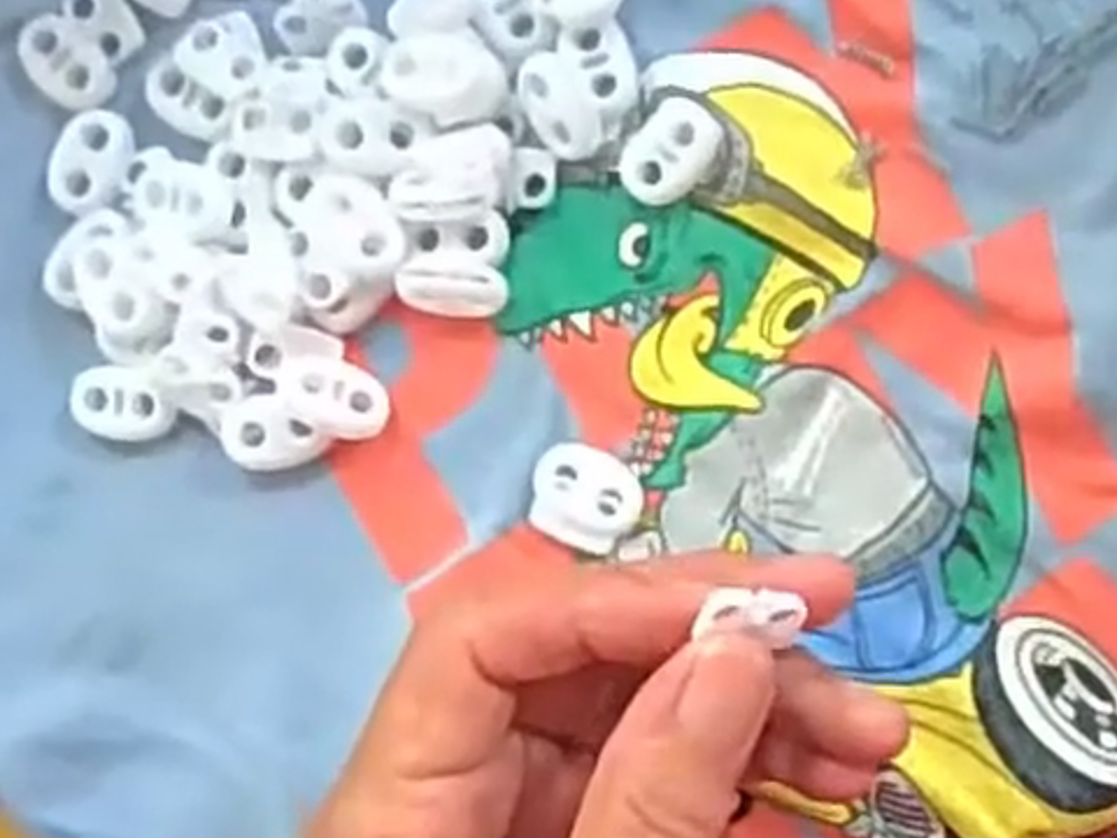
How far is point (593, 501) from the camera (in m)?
0.315
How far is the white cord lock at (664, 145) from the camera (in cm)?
32.0
